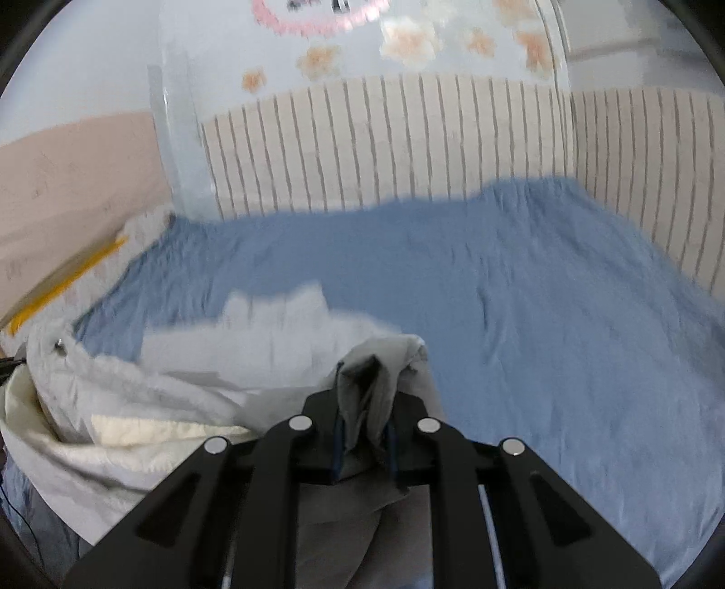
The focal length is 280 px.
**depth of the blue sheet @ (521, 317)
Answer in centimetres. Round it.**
45 cm

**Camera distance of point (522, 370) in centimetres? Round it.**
36 cm

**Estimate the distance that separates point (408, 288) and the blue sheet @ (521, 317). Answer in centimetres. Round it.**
24 cm

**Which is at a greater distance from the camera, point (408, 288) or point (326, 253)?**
point (326, 253)

